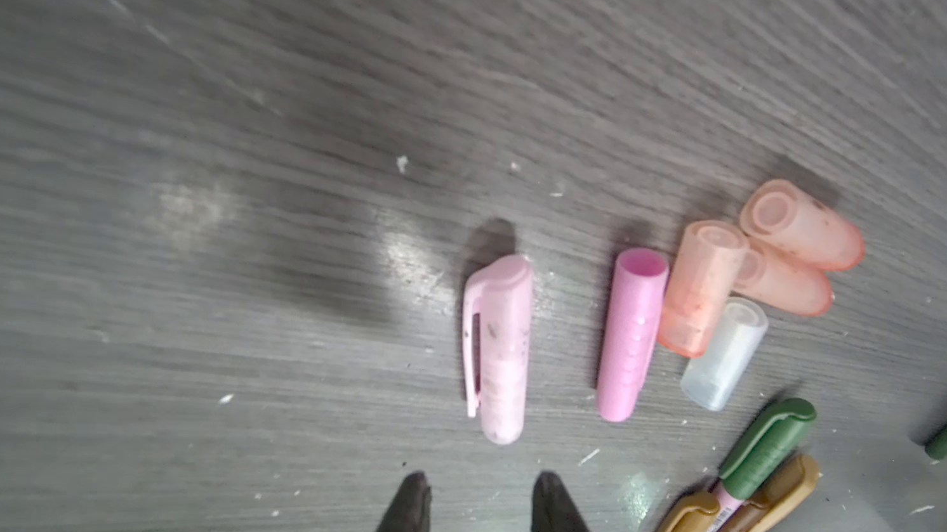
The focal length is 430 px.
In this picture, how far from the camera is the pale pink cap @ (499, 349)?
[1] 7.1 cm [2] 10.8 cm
[2] 10.8 cm
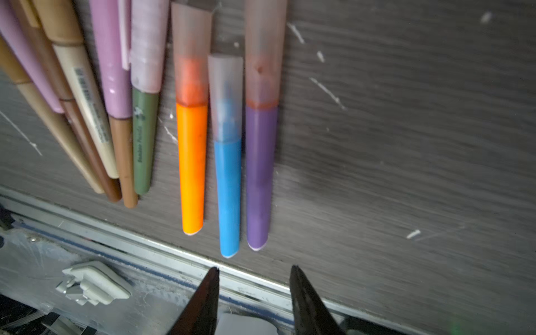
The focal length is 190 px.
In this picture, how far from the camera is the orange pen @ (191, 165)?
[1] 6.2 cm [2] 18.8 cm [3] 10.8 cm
[3] 10.8 cm
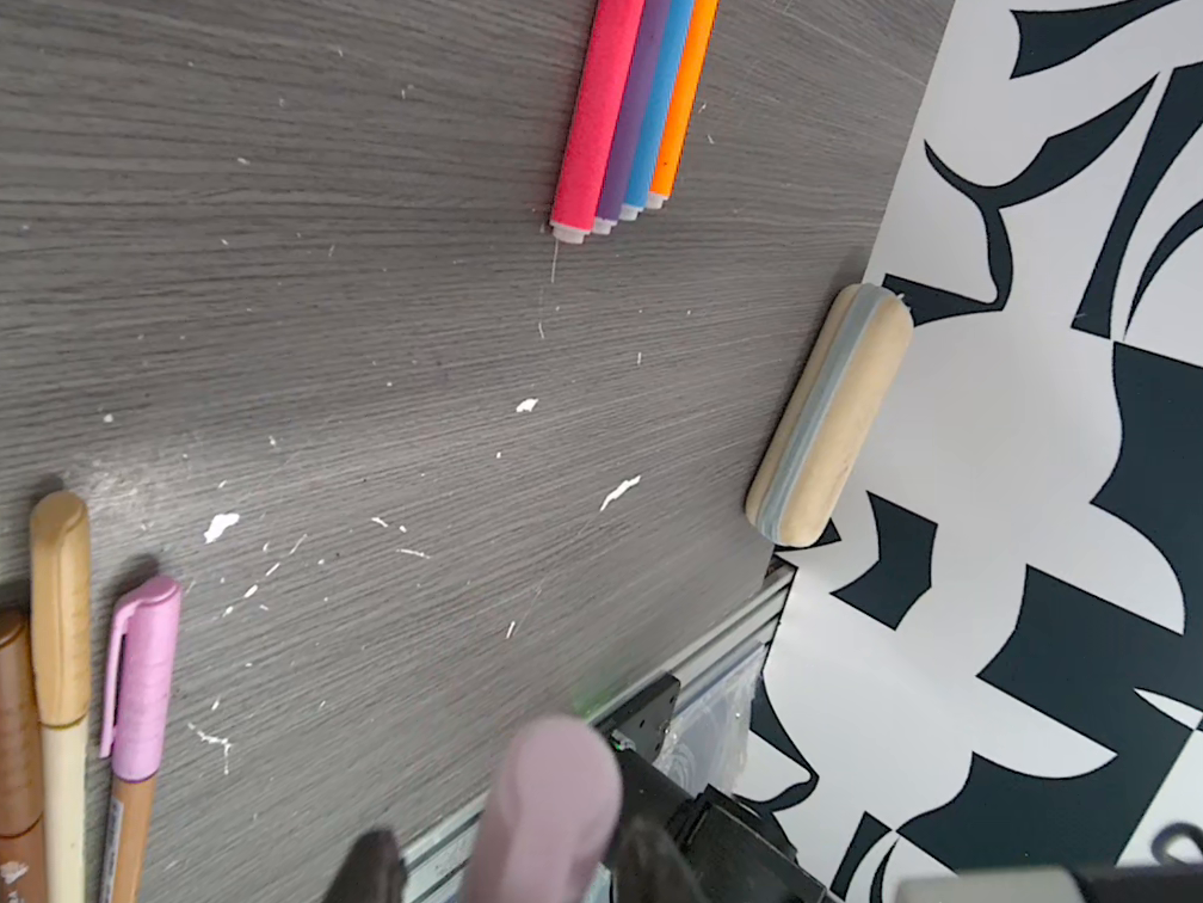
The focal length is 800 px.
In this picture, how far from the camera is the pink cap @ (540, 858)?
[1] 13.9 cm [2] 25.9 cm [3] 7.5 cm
[3] 7.5 cm
